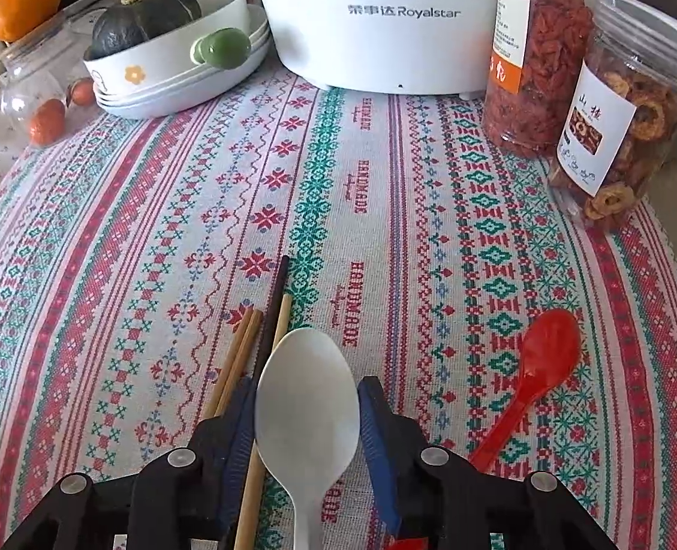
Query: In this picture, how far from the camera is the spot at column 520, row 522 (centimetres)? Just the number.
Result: 6.1
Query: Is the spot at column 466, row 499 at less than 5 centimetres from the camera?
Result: Nope
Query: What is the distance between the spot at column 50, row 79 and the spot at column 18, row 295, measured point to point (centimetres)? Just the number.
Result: 23.9
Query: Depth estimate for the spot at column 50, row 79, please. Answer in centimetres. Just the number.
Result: 24.9
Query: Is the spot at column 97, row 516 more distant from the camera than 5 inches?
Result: Nope
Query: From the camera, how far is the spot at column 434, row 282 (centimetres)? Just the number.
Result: 16.1
